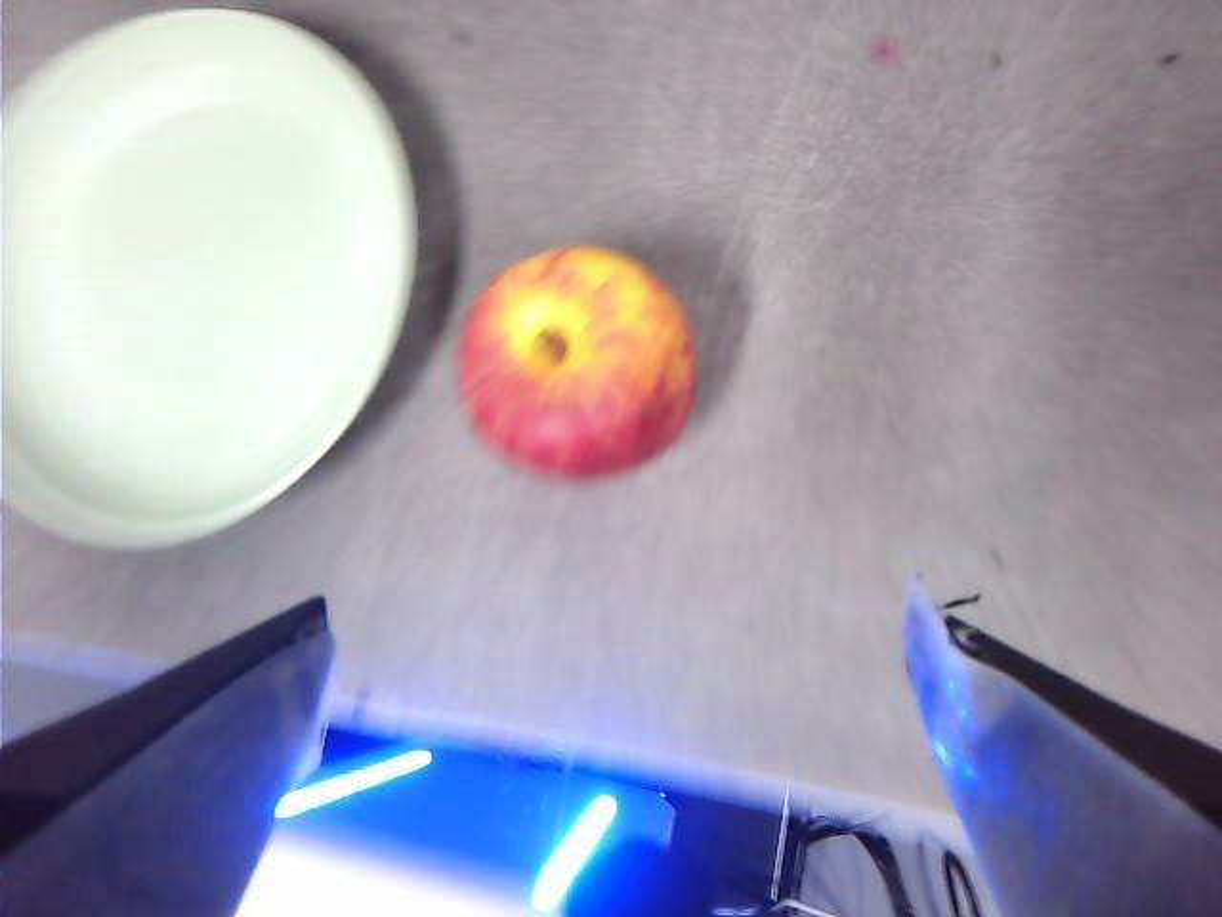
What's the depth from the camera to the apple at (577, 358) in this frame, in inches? Looks like 9.9 in.
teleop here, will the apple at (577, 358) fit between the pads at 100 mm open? Yes
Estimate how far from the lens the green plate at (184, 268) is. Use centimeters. Maybe 35.2 cm.
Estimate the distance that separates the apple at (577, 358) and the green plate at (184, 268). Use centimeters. Somewhere around 20.0 cm.
